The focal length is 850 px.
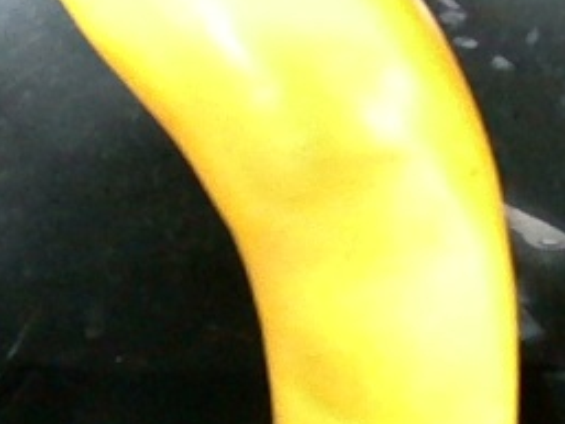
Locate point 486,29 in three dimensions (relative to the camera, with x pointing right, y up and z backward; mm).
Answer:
(33, 29, -133)

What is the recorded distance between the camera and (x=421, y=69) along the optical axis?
3.50 inches

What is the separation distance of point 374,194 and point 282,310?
0.018 m

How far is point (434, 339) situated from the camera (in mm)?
95

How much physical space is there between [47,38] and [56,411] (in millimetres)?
63

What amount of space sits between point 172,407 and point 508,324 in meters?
0.072

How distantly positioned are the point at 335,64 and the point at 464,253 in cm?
2.5

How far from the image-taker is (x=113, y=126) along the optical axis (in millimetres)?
139

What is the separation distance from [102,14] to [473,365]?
5.7 cm

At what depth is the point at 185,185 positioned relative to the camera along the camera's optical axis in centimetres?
14.1

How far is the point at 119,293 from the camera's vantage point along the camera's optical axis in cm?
14.6

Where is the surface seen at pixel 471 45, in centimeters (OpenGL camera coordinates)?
(3.0, 2.7, -13.3)

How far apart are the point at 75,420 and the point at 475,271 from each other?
0.282ft

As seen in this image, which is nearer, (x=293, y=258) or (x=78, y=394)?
(x=293, y=258)

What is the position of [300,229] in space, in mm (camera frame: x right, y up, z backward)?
(2, -2, -95)

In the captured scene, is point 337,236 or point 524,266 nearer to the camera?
point 337,236

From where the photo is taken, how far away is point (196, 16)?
0.091 meters

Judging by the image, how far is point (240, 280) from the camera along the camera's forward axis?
5.69 inches

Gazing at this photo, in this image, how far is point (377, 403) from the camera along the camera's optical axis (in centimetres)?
9.7

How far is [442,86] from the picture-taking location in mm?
90
